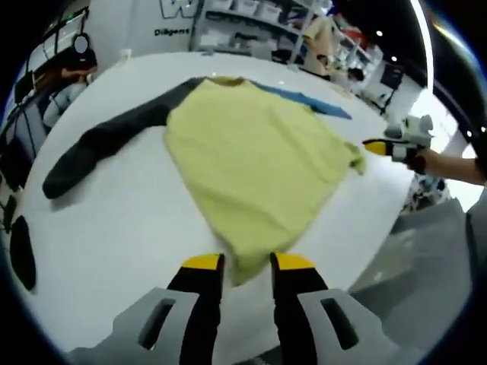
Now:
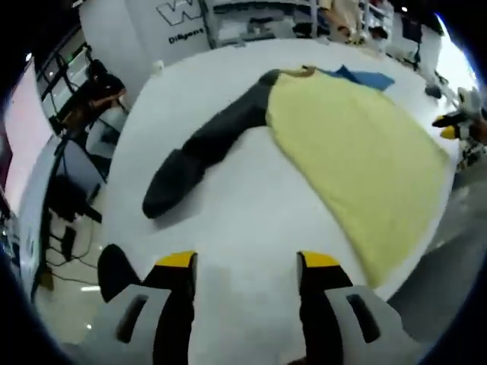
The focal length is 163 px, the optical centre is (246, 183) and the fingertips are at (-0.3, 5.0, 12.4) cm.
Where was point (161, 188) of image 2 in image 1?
[61, 172]
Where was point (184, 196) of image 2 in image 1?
[77, 183]
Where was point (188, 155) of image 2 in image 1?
[86, 144]
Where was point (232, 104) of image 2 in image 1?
[149, 101]
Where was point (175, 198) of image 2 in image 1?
[69, 183]
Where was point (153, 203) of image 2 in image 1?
[50, 185]
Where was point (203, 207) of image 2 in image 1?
[89, 196]
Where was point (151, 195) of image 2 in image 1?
[50, 176]
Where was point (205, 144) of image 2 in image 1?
[102, 137]
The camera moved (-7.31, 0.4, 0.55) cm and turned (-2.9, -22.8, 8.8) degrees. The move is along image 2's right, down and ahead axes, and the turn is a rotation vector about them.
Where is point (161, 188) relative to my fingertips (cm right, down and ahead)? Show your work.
Same point in image 1: (61, 172)
Lens distortion: too large to triangulate
Depth ≈ 16.3 cm
Right of the camera ≈ -9.4 cm
Down from the camera ≈ 0.6 cm
Offset = (right, down, depth) - fingertips = (-9.4, 0.6, 16.3) - (-0.3, 5.0, 12.4) = (-9.1, -4.4, 3.9) cm
If I closed now, would that point be between the fingertips? no
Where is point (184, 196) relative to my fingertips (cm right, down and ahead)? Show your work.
Same point in image 1: (77, 183)
Lens distortion: too large to triangulate
Depth ≈ 19.1 cm
Right of the camera ≈ -7.7 cm
Down from the camera ≈ 1.6 cm
Offset = (right, down, depth) - fingertips = (-7.7, 1.6, 19.1) - (-0.3, 5.0, 12.4) = (-7.4, -3.4, 6.7) cm
If I closed now, would that point be between the fingertips? no
